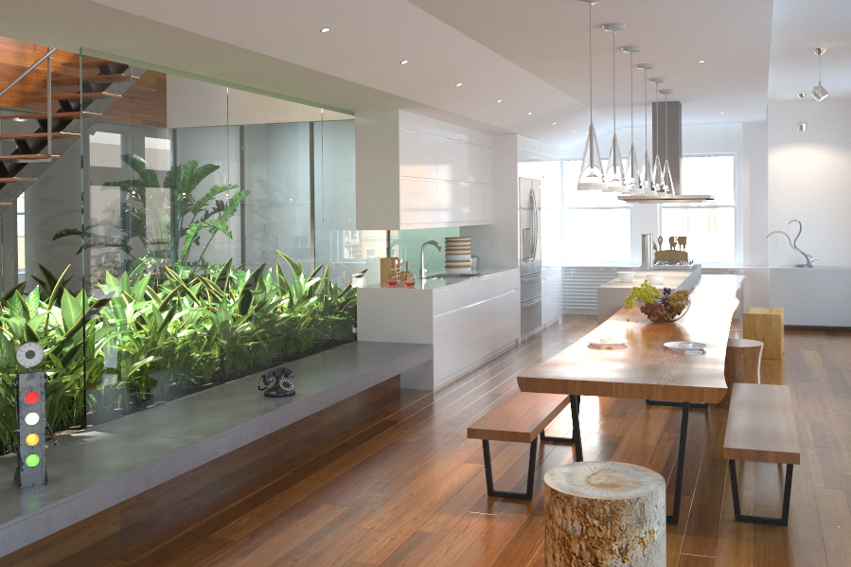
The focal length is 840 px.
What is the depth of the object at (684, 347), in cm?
440.2
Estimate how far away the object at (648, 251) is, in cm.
831.2
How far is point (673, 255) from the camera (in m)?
9.089
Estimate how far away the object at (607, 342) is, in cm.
457.9
